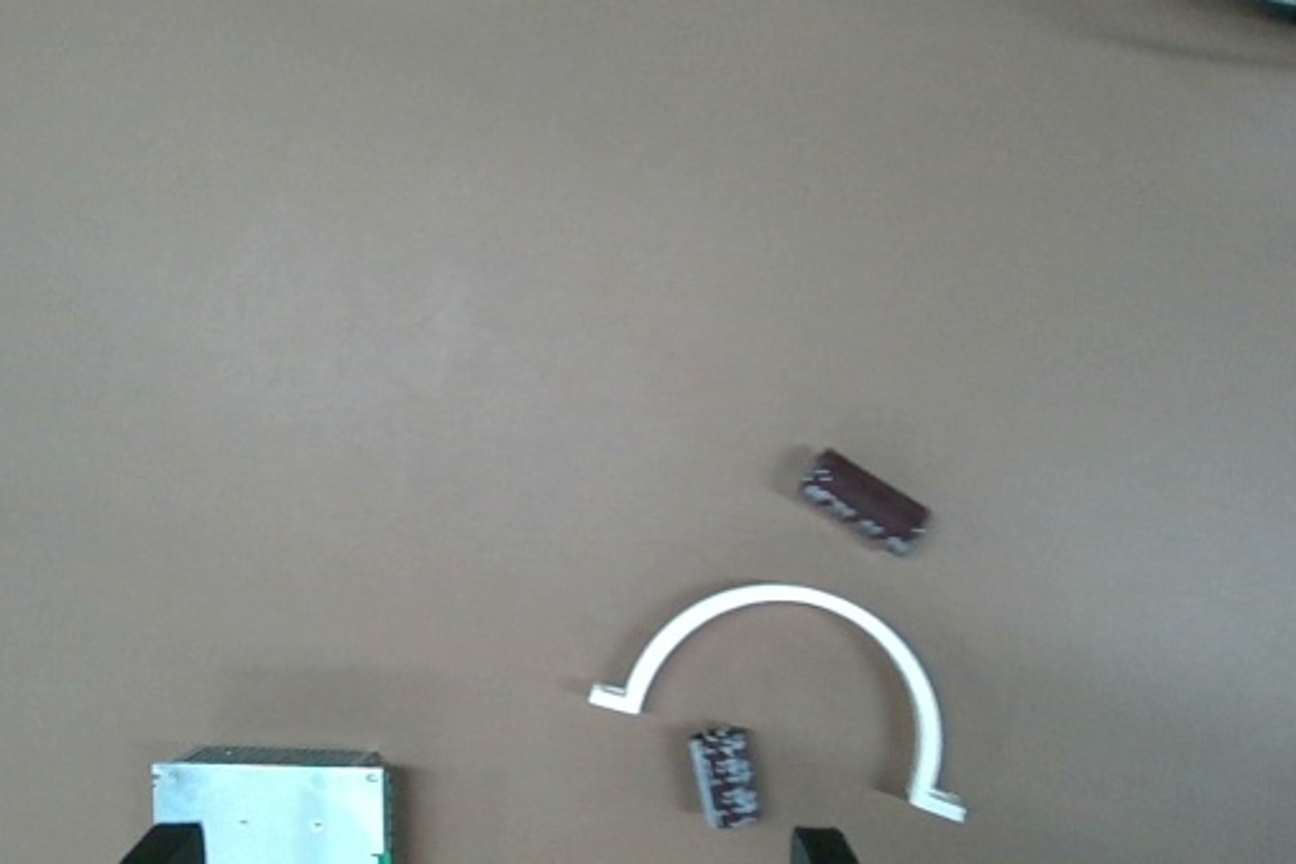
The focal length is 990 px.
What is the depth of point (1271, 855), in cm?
50.7
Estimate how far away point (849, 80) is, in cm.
52.8
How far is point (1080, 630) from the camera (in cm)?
51.7
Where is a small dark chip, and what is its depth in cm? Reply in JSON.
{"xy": [839, 484], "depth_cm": 51.0}
